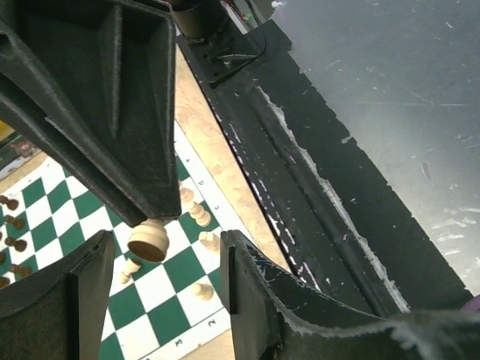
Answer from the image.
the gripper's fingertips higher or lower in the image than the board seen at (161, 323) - Higher
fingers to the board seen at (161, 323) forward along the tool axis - 6.2 centimeters
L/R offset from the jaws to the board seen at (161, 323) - Left 2.2 centimeters
